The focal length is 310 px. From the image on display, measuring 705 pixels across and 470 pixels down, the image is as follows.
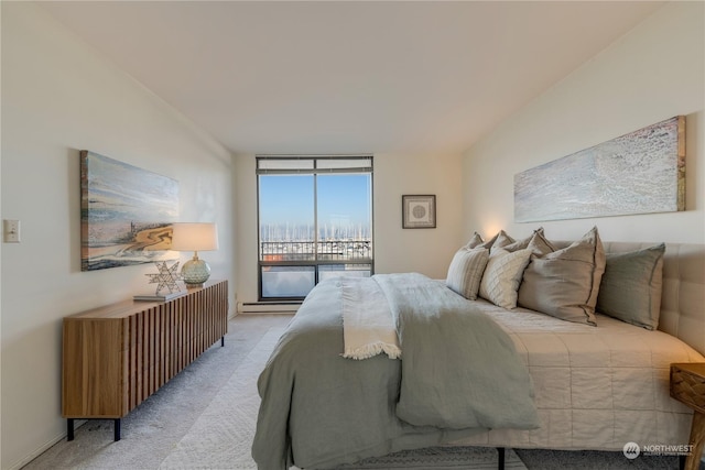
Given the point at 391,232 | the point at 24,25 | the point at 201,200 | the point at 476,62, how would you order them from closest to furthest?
the point at 24,25 < the point at 476,62 < the point at 201,200 < the point at 391,232

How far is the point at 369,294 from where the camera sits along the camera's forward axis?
7.49 feet

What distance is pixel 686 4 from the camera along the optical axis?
160 centimetres

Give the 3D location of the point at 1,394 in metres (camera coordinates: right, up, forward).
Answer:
(-1.71, -0.78, 1.51)

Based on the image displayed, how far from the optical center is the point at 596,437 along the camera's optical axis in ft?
4.75

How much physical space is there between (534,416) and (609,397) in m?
0.40

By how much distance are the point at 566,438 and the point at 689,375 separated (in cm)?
57

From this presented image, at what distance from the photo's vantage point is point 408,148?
4477 mm

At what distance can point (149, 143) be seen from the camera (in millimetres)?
2658

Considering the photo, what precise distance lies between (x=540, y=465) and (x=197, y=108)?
12.2 ft

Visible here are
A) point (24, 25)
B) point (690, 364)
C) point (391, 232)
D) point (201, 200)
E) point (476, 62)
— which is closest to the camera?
point (690, 364)

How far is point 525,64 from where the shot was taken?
225 centimetres

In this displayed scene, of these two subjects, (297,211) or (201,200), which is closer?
(201,200)

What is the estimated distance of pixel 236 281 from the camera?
4703mm

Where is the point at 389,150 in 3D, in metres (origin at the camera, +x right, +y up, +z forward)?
(0.55, 1.26, 4.58)

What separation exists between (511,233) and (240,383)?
3.01 meters

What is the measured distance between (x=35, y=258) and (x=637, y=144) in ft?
11.5

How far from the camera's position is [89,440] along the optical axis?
181cm

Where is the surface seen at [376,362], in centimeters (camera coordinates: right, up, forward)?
(11, -58, 141)

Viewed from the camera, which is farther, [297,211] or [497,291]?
[297,211]

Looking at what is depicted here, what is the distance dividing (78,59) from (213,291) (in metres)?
2.04

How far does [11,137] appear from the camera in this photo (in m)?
1.56

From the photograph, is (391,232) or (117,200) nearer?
(117,200)
